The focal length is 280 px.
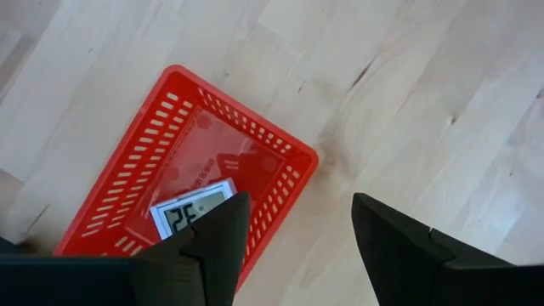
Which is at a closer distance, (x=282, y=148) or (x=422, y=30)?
(x=282, y=148)

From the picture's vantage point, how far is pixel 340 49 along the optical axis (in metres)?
0.23

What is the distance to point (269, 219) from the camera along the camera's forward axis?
19.0 cm

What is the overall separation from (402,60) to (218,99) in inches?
6.27

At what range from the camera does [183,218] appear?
0.638ft

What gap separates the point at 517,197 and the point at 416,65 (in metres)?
0.15

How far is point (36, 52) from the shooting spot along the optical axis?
221 mm

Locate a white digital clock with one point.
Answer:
[191, 213]

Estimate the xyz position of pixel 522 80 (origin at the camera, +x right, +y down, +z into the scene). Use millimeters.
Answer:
(213, -65, 234)

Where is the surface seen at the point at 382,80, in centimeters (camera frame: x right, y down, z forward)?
(9.0, -6.4, 23.1)

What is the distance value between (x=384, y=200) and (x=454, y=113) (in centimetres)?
9.5

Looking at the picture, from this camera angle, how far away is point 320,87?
23.0cm

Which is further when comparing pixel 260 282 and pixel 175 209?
pixel 260 282

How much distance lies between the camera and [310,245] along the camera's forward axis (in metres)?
0.24

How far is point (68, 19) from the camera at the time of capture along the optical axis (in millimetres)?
220

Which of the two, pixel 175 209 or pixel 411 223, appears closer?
pixel 411 223

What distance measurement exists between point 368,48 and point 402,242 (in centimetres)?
19.9

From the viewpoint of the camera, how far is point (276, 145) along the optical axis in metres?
0.21

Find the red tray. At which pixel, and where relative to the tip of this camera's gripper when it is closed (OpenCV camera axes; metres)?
[128, 179], offset (-0.115, -0.002, 0.087)
